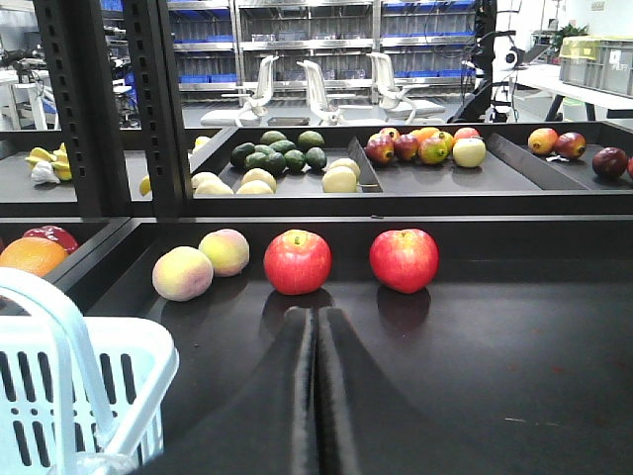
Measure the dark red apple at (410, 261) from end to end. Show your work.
Real size ≈ 9.6 cm
Edges: (370, 261), (438, 261)
Size in pixels = 438 - 370 = 68 px
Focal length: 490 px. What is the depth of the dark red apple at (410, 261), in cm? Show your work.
Depth = focal length · real size / size in pixels = 490 · 9.6 / 68 = 69.2 cm
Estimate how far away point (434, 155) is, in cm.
131.4
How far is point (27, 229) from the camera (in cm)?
84.2
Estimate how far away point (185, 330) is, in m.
0.641
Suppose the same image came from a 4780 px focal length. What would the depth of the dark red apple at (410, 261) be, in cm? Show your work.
Depth = focal length · real size / size in pixels = 4780 · 9.6 / 68 = 674.8 cm
